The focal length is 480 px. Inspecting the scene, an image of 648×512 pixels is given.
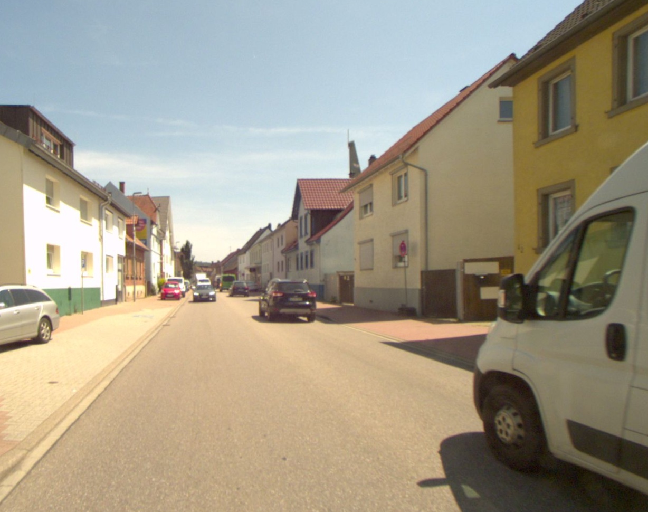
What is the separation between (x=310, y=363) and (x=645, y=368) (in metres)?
7.04

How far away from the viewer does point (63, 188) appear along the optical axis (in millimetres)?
19226

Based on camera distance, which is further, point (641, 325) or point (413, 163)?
point (413, 163)

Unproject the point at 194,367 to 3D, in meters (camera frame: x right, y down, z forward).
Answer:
(-2.49, 2.12, 8.77)

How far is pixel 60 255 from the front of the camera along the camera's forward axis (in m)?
18.7

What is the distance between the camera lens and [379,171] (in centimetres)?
2247

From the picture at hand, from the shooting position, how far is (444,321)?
18.7 meters

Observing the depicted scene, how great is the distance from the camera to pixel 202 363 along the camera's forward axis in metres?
9.35

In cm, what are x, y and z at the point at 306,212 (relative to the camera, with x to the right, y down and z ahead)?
(-191, -352, 4042)

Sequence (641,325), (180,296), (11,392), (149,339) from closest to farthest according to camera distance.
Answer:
1. (641,325)
2. (11,392)
3. (149,339)
4. (180,296)

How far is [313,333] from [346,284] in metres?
14.8

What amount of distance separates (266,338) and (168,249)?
5648cm

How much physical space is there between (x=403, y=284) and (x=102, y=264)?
1599cm

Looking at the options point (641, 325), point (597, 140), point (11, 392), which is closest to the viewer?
point (641, 325)

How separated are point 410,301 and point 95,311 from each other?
15148 mm

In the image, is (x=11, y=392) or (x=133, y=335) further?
(x=133, y=335)

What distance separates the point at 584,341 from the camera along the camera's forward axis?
331 centimetres

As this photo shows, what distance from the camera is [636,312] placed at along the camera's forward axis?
10.8 ft

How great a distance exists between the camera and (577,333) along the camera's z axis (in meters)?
3.21

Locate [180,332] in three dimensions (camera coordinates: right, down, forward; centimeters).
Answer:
(-482, 254, 1521)

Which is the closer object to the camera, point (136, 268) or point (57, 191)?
point (57, 191)

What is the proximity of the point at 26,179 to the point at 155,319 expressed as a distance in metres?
8.07

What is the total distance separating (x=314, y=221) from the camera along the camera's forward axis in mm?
38490
